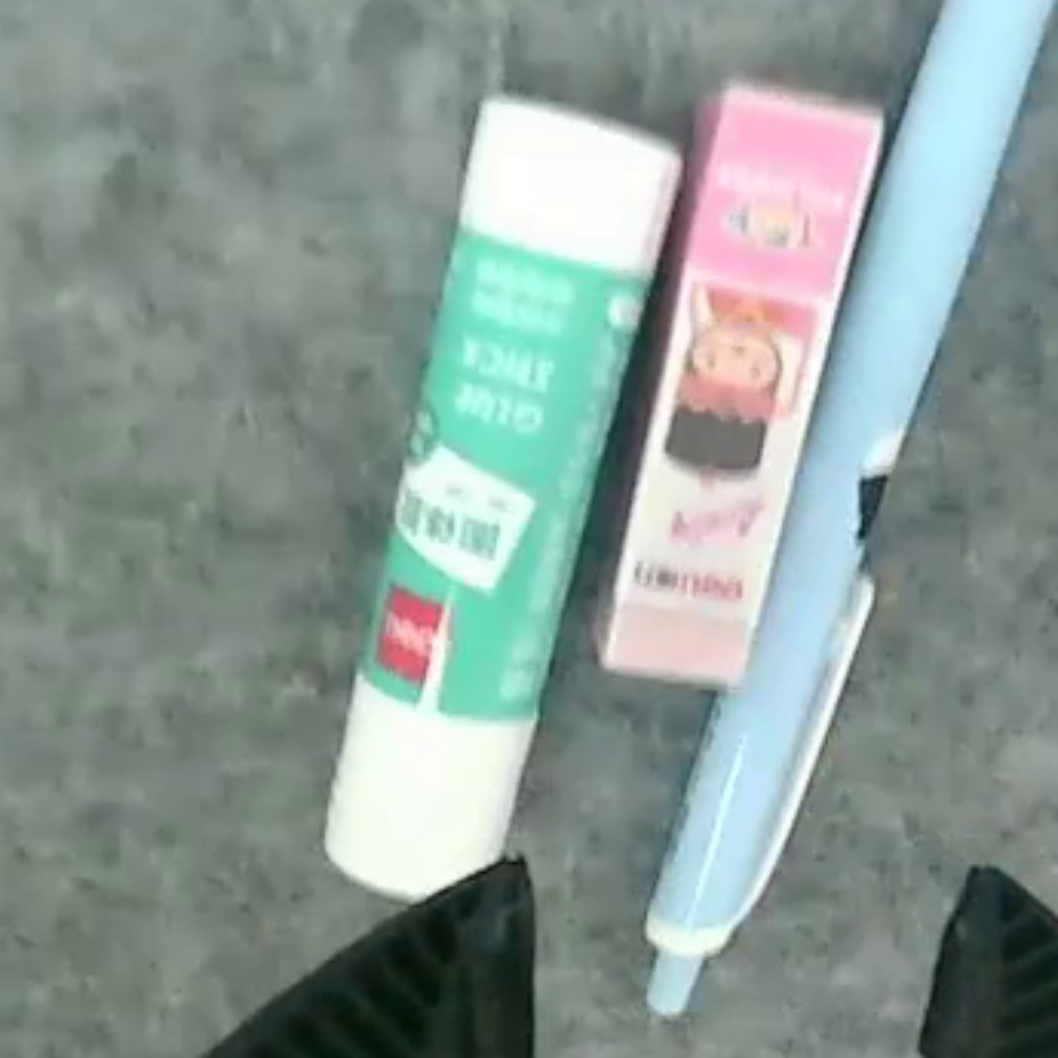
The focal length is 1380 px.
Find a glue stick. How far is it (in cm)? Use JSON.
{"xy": [486, 492], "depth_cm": 14.3}
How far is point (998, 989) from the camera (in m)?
0.113
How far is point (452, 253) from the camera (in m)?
0.141
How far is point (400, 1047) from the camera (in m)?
0.108
